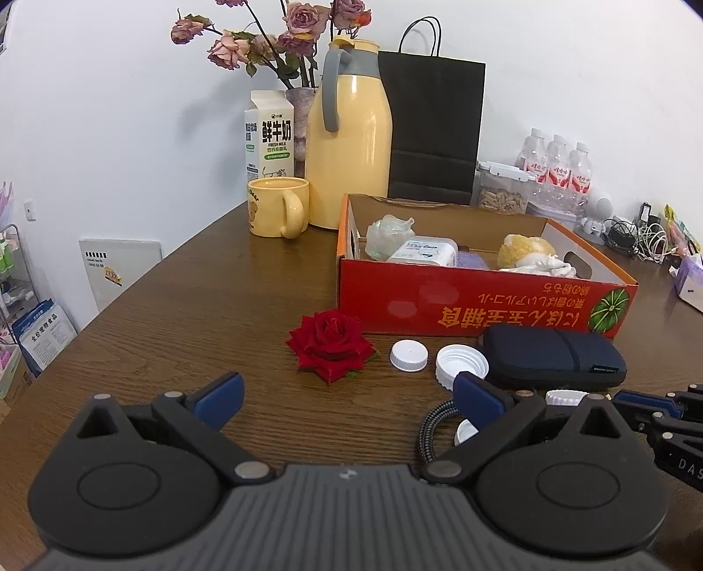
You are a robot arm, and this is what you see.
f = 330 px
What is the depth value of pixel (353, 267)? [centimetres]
About 24.8 cm
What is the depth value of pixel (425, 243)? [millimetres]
About 357 mm
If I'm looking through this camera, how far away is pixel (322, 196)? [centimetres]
About 49.3 cm
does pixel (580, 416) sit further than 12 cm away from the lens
No
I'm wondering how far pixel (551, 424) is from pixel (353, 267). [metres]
About 0.188 m
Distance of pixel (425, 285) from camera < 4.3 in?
No
